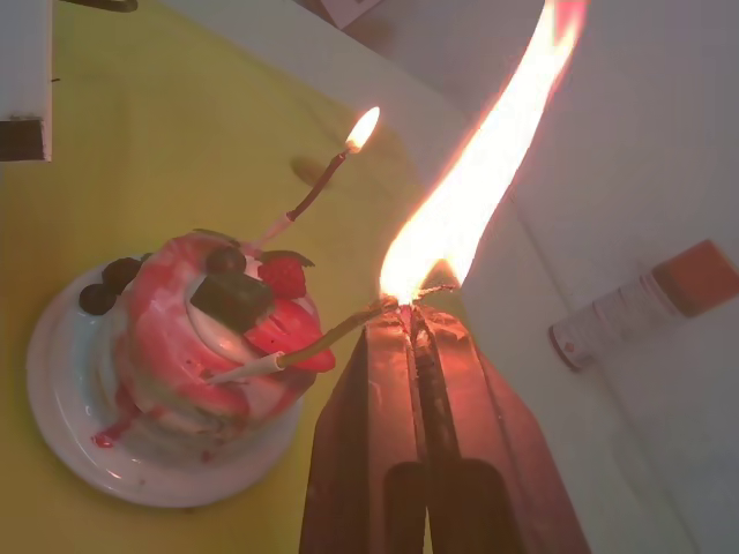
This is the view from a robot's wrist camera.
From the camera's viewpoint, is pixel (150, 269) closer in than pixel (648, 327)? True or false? true
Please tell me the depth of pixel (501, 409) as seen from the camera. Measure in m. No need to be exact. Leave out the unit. 0.07
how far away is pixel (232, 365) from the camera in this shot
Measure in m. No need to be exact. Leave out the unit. 0.15
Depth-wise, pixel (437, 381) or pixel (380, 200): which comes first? pixel (437, 381)
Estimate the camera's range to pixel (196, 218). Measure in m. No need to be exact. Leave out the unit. 0.28
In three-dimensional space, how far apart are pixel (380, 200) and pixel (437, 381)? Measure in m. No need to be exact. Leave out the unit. 0.38
